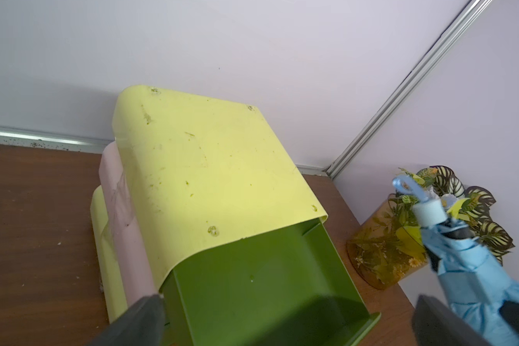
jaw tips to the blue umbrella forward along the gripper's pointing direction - 118 millimetres
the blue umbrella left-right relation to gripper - right
